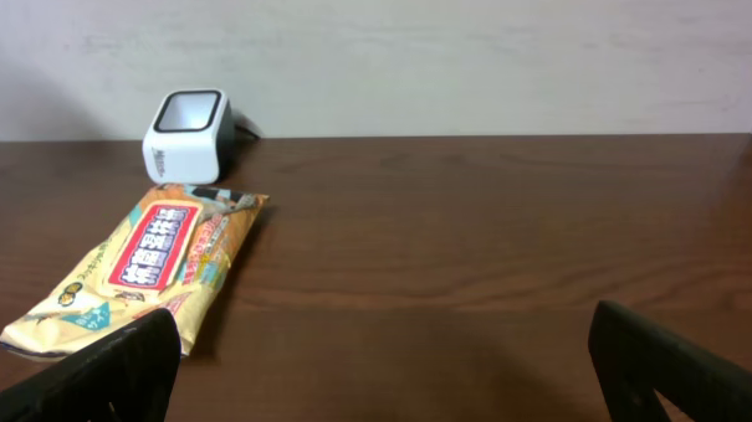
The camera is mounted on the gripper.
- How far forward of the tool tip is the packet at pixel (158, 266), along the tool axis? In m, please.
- 0.181m.
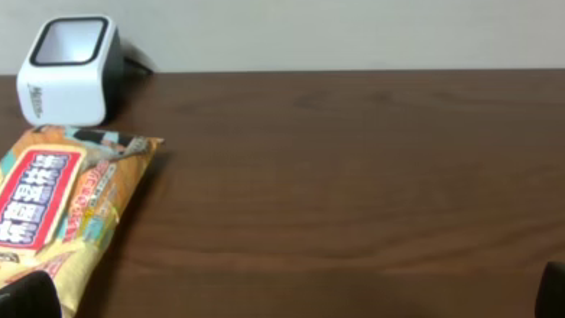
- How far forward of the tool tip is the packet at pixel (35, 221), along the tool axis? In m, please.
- 0.181m.
